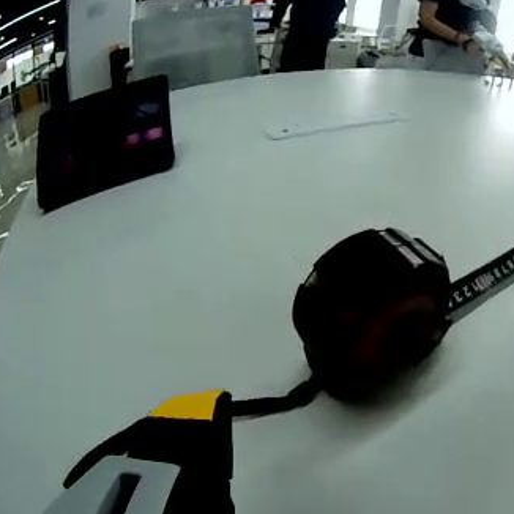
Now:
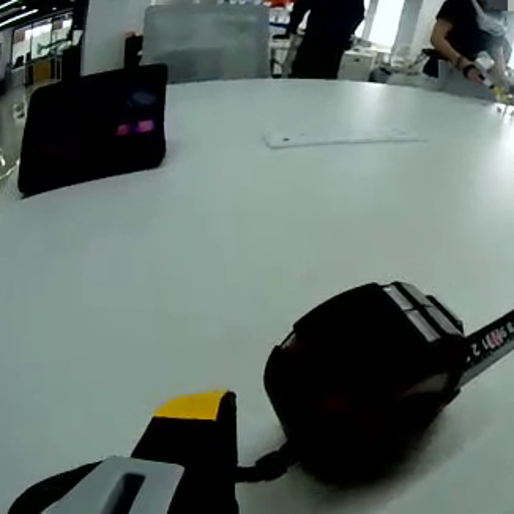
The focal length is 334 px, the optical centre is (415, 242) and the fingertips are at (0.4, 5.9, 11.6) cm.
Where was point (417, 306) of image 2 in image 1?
[405, 242]
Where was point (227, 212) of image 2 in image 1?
[242, 200]
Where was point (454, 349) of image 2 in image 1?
[437, 275]
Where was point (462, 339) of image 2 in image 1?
[444, 269]
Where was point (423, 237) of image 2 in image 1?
[418, 204]
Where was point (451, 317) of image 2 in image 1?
[434, 252]
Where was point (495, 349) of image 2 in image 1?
[484, 291]
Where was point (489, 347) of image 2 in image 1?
[479, 289]
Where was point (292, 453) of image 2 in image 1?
[317, 383]
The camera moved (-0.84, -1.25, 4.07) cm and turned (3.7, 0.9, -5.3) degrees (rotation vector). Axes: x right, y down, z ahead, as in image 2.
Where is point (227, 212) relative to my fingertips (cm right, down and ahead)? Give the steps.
Same point in image 1: (242, 200)
Lens distortion: too large to triangulate
Estimated depth ~ 28.9 cm
Right of the camera ~ -18.3 cm
Down from the camera ~ -2.9 cm
From the fingertips = (right, down, depth) - fingertips = (-18.3, -2.9, 28.9) - (0.4, 5.9, 11.6) = (-18.7, -8.8, 17.3) cm
Between the fingers? no
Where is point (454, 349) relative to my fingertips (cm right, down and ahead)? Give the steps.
Same point in image 1: (437, 275)
Lens distortion: small
With the camera's turn undone = (437, 275) rotated by (-3.7, -0.9, 5.3) degrees = (428, 299)
Shift in y = 299 - 349 = -50 px
Pixels from centre = 299 - 242 = 57 px
Depth = (focal length * move down - pixels from centre * move ahead) / shift = (334 * (-1.25) - 57 * 4.07) / (-50) = (-417.5 - 231.99) / (-50) = -649.49 / (-50) = 13.0 cm
Right of the camera ~ 1.6 cm
Down from the camera ~ 4.3 cm
From the fingertips = (right, down, depth) - fingertips = (1.6, 4.3, 13.0) - (0.4, 5.9, 11.6) = (1.2, -1.6, 1.4) cm
Between the fingers? maybe
